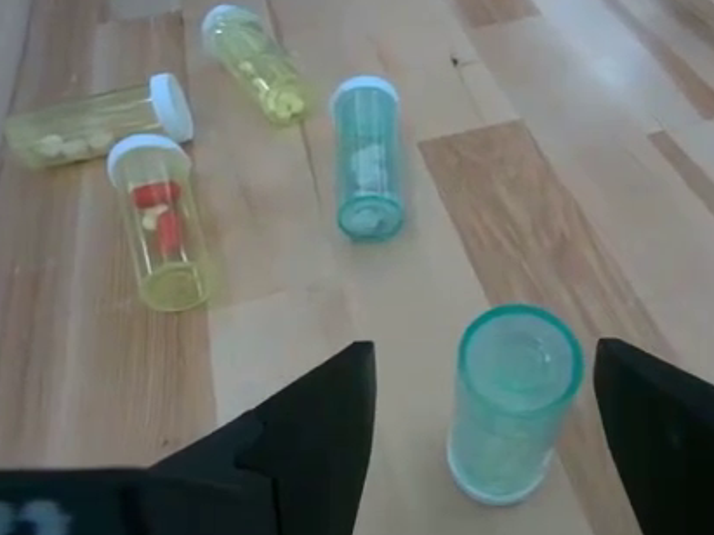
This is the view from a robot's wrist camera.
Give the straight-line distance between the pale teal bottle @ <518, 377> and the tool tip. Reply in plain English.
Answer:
The pale teal bottle @ <518, 377> lies roughly 0.9 cm from the fingertips.
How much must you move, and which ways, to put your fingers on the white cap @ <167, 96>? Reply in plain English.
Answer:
For the tool tip to get to the white cap @ <167, 96>, move it 11.4 cm to the left, 4.4 cm up and 12.5 cm forward.
